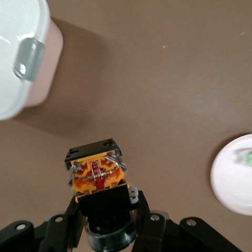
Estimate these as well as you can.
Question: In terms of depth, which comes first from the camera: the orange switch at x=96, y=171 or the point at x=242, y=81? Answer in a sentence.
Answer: Of the orange switch at x=96, y=171 and the point at x=242, y=81, the shallower in depth is the orange switch at x=96, y=171.

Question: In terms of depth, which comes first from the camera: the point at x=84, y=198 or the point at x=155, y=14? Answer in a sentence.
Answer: Of the point at x=84, y=198 and the point at x=155, y=14, the shallower in depth is the point at x=84, y=198.

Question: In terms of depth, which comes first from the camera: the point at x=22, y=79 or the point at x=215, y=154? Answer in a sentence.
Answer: Of the point at x=22, y=79 and the point at x=215, y=154, the shallower in depth is the point at x=22, y=79.

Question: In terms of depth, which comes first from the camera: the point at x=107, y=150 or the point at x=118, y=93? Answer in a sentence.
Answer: Of the point at x=107, y=150 and the point at x=118, y=93, the shallower in depth is the point at x=107, y=150.

